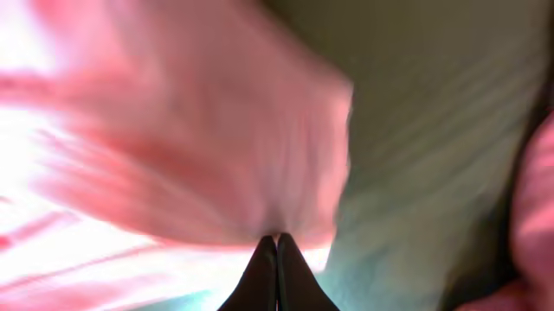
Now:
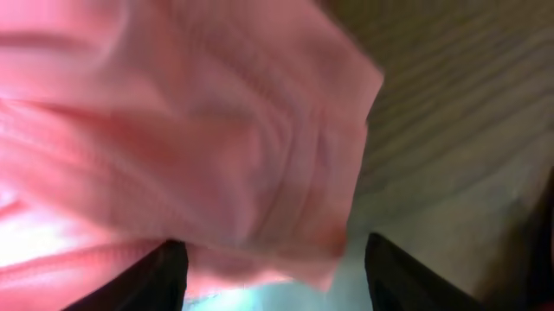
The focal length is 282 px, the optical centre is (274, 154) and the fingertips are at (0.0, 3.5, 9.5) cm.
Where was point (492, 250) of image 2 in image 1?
[462, 240]
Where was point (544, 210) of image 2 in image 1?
[505, 204]
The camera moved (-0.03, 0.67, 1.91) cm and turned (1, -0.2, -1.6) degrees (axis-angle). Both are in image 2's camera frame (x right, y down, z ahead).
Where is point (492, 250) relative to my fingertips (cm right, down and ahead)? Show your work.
Match in image 1: (462, 240)
Lens distortion: small
Corrected for the turn = (462, 240) rotated by (-1, 0.2, 1.6) degrees = (462, 251)
Shift in x = 462 − 492 = -30 px
Pixels from centre = 462 − 274 = 188 px
Depth = (focal length × move right − pixels from centre × move ahead) ÷ shift = (282 × (-0.03) − 188 × 1.91) ÷ (-30) = (-8.46 − 359.08) ÷ (-30) = -367.54 ÷ (-30) = 12.3 cm
Right of the camera ≈ 9.7 cm
Down from the camera ≈ 4.2 cm
Offset = (right, down, depth) − fingertips = (9.7, 4.2, 12.3) − (0.0, 3.5, 9.5) = (9.7, 0.7, 2.8) cm
Is that point where the fingertips would close? no
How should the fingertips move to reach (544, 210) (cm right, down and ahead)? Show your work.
Match in image 1: (505, 204)
Lens distortion: small
Corrected for the turn = (505, 204) rotated by (-1, 0.2, 1.6) degrees = (506, 216)
Shift in x = 506 − 544 = -38 px
Pixels from centre = 506 − 274 = 232 px
Depth = (focal length × move right − pixels from centre × move ahead) ÷ shift = (282 × (-0.03) − 232 × 1.91) ÷ (-38) = (-8.46 − 443.12) ÷ (-38) = -451.58 ÷ (-38) = 11.9 cm
Right of the camera = (x − centre x) × depth ÷ focal length = (544 − 274) × 11.9 ÷ 282 = 11.4 cm
Down from the camera = (y − centre y) × depth ÷ focal length = (210 − 154) × 11.9 ÷ 282 = 2.4 cm
Offset = (right, down, depth) − fingertips = (11.4, 2.4, 11.9) − (0.0, 3.5, 9.5) = (11.4, -1.1, 2.4) cm
Is that point where the fingertips would close? no
